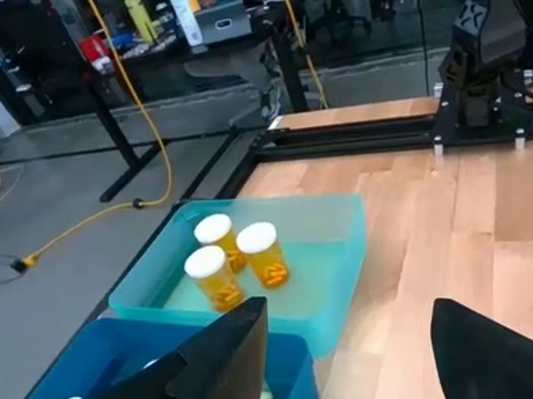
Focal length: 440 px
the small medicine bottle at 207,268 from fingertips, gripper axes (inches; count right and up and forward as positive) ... [-4.8, -5.0, 13.4]
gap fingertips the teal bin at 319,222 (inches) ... 16.9
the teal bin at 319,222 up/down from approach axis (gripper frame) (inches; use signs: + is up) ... -3.9
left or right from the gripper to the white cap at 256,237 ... left
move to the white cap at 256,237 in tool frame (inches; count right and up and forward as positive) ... [-2.8, -4.0, 14.5]
